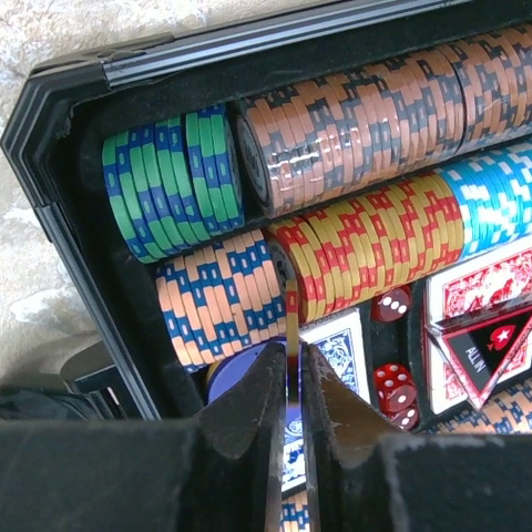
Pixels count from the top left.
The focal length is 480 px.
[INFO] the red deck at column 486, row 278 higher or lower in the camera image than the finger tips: Higher.
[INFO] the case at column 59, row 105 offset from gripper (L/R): 5.1 cm left.
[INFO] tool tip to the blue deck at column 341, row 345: 6.1 cm.
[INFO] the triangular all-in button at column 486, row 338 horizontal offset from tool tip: 9.2 cm right.
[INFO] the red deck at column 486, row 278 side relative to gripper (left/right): Right.
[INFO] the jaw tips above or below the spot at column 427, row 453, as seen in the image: Above.
